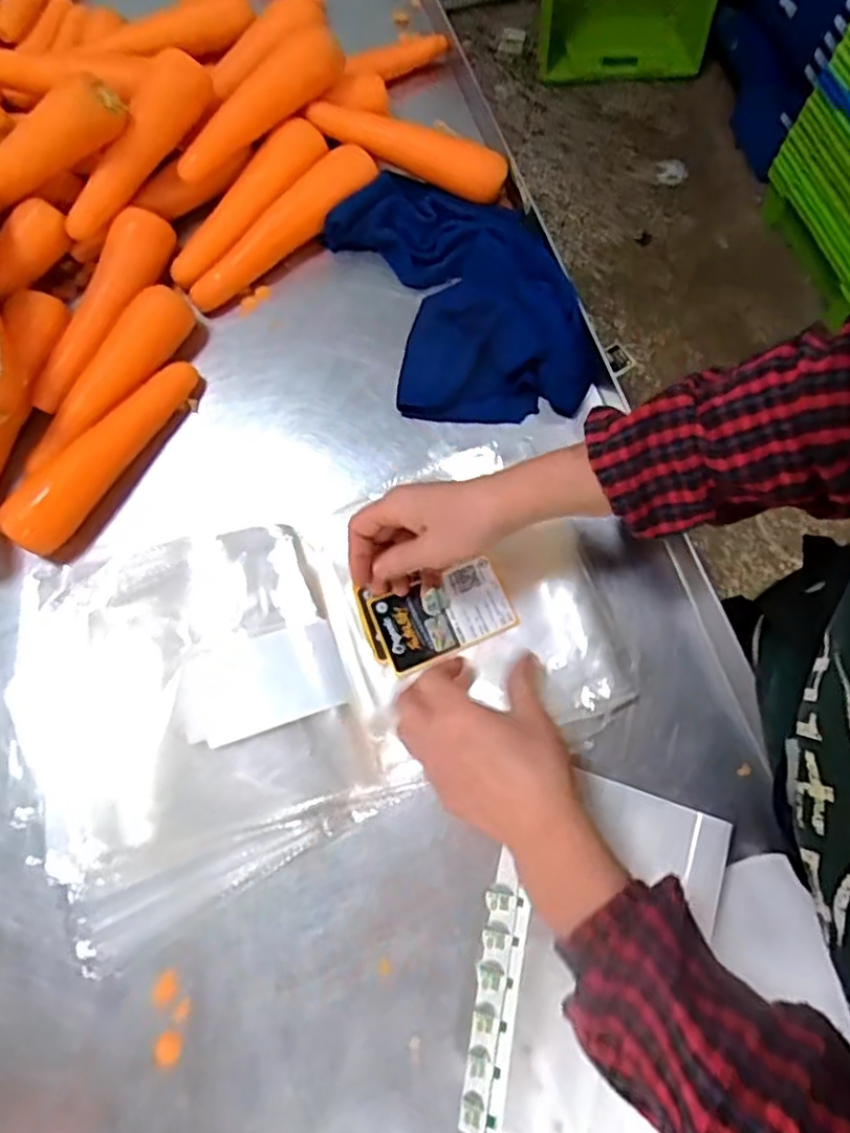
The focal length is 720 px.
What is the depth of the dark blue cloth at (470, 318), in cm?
63.6
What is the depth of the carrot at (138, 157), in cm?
62.4
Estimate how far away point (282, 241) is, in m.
0.633
